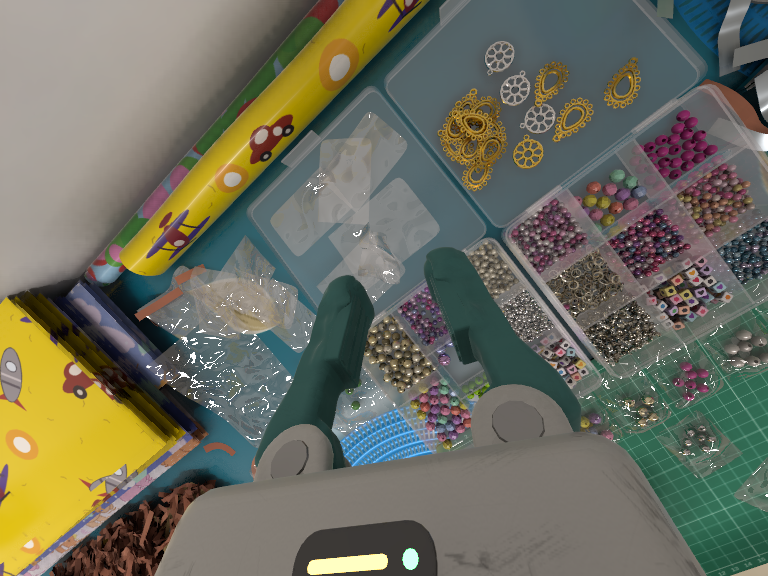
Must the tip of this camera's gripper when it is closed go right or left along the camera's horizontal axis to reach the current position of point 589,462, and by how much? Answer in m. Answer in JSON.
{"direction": "right", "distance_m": 0.020}

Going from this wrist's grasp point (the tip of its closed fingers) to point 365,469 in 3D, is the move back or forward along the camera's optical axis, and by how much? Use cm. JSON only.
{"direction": "back", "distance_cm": 7.5}

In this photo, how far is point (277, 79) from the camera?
194 mm

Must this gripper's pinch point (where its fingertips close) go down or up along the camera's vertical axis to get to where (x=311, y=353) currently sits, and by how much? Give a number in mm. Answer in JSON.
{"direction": "down", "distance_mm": 22}

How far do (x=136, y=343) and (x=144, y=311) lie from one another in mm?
28

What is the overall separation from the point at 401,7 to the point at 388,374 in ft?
0.807

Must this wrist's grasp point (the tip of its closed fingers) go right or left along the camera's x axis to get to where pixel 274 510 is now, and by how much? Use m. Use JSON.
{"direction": "left", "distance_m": 0.022}

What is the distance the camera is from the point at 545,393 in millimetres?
64

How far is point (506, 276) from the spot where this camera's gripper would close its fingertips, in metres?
0.128

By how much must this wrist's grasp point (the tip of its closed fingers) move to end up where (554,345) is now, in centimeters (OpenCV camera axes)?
(12.0, 4.3, 10.2)

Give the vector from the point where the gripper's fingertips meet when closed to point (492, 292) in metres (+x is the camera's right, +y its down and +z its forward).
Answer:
(0.075, 0.004, 0.104)

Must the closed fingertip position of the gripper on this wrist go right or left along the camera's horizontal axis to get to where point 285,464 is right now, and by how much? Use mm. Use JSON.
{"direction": "left", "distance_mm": 28}

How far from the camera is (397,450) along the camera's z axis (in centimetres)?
27.3

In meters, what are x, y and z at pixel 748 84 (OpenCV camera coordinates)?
(0.213, -0.119, 0.178)

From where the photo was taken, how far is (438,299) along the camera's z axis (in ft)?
0.324

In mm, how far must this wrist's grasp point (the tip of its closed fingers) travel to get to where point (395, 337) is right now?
127

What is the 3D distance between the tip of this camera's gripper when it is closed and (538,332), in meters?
0.153

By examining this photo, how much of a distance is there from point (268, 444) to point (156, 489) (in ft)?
1.234

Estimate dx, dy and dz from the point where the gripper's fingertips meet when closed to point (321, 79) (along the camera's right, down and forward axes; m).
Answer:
(-0.045, -0.131, 0.071)

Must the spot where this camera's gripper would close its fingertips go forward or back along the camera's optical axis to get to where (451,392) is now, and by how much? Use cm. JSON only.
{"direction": "forward", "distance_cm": 12.0}
